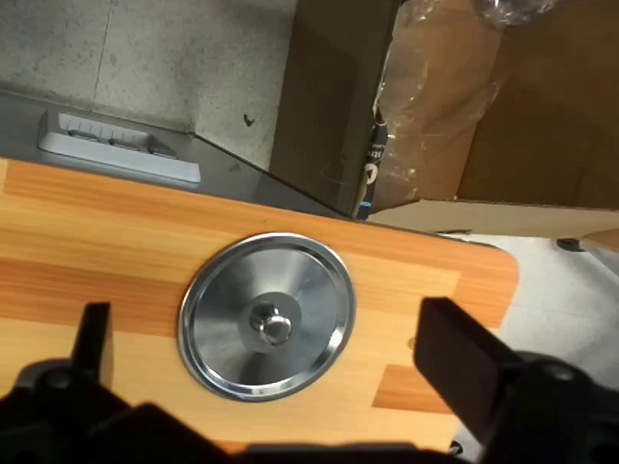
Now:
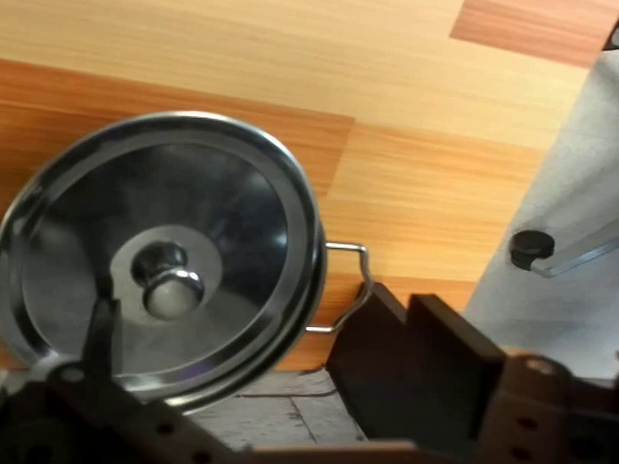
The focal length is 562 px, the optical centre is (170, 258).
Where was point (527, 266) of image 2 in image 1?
hidden
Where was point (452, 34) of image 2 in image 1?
[372, 410]
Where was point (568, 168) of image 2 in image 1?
[559, 342]
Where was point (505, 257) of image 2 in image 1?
hidden
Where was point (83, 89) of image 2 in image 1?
hidden
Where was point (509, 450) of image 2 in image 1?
on the gripper
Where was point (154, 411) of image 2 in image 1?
on the gripper
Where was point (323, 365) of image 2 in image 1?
out of view
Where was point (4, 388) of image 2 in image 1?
on the gripper
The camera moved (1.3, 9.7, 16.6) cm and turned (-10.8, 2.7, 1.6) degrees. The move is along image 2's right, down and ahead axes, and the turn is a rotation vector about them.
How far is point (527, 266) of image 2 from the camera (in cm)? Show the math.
Match in image 1: hidden, so can't triangulate
Depth ≈ 112.5 cm
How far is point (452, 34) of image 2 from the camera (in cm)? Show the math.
Match in image 1: (372, 410)
Lens distortion: small
Corrected for the turn = (372, 410) rotated by (10.8, -2.7, -1.6) degrees = (339, 294)
Parallax in y = 294 - 34 = 260 px
Pixels from centre = 294 - 258 = 36 px
Depth = (focal length * move down - pixels from centre * move ahead) / parallax = (562 * 9.7 - 36 * 16.6) / 260 = (5451.4 - 597.6) / 260 = 4853.8 / 260 = 18.7 cm
